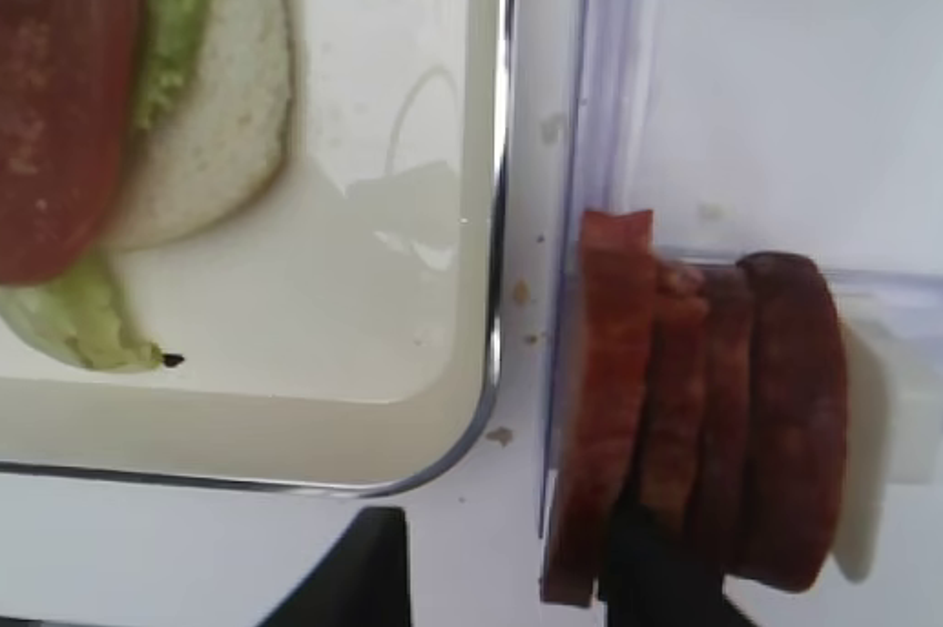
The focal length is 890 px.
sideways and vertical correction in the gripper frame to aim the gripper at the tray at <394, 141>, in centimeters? 2.3 left, then 4.4 up
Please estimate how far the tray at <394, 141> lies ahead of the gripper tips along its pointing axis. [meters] 0.084
